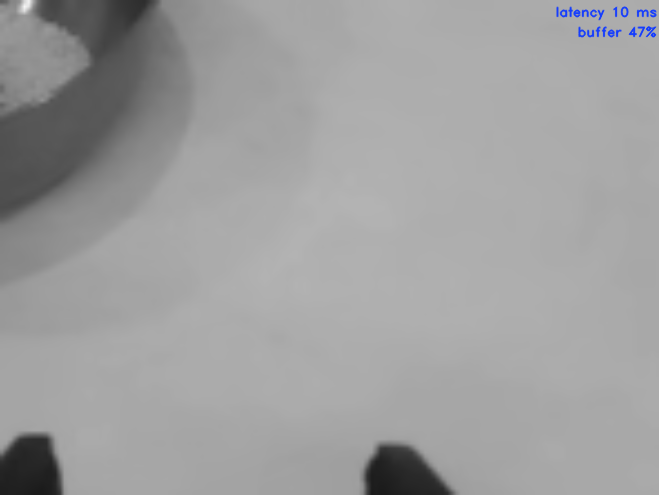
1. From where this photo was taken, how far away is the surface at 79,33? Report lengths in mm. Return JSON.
{"estimate_mm": 366}
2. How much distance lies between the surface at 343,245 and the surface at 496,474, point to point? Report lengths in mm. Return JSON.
{"estimate_mm": 80}
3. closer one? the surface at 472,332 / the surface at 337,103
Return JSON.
{"estimate": "surface at 472,332"}
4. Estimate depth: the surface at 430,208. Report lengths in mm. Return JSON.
{"estimate_mm": 338}
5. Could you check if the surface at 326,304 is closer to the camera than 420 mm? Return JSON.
{"estimate": true}
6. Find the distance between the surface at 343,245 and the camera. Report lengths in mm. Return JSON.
{"estimate_mm": 327}
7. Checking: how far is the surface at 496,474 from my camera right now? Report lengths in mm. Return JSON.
{"estimate_mm": 285}
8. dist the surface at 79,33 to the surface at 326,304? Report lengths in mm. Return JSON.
{"estimate_mm": 131}
